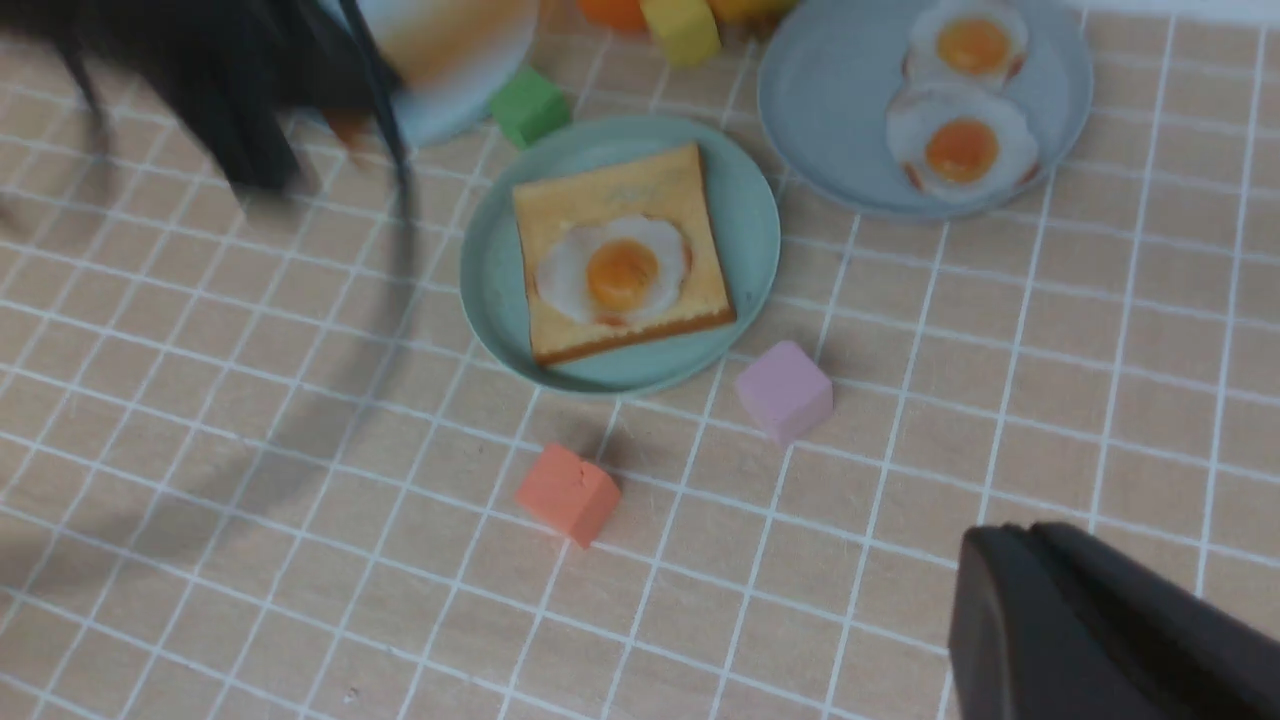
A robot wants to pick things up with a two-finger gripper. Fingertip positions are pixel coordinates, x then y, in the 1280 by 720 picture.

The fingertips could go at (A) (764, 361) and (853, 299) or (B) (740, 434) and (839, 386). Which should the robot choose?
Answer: B

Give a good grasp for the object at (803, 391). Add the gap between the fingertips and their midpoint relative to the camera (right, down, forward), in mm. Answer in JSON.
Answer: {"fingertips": [[741, 436], [829, 367]], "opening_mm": 59, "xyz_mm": [65, 13, 469]}

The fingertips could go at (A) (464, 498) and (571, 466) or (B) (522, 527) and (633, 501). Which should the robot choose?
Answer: B

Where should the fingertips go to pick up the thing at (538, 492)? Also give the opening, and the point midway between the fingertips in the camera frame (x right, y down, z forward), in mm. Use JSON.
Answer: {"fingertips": [[531, 546], [624, 464]], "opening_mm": 63, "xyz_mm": [-42, 66, 465]}

